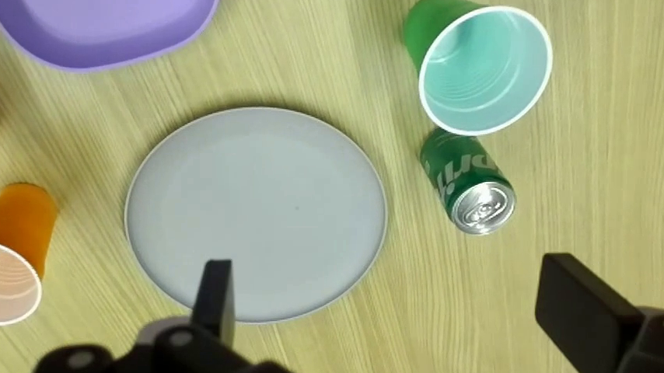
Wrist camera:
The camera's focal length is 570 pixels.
Which vertical rule-of-thirds line is the orange cup farther from: left or right? -> Right.
Which half of the frame is the better place to drop a tool that must not touch the orange cup, left or right? -> Right.
